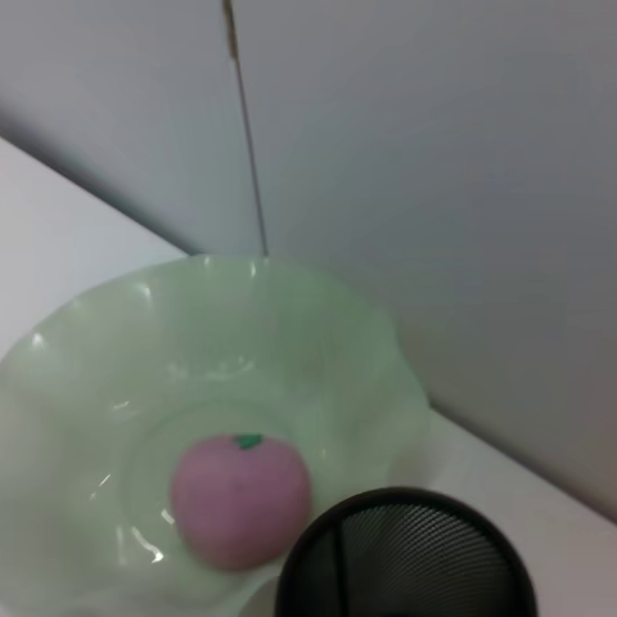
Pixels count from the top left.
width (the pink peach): 6 cm.
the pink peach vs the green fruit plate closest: The pink peach.
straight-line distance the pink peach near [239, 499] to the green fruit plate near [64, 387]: 13 cm.
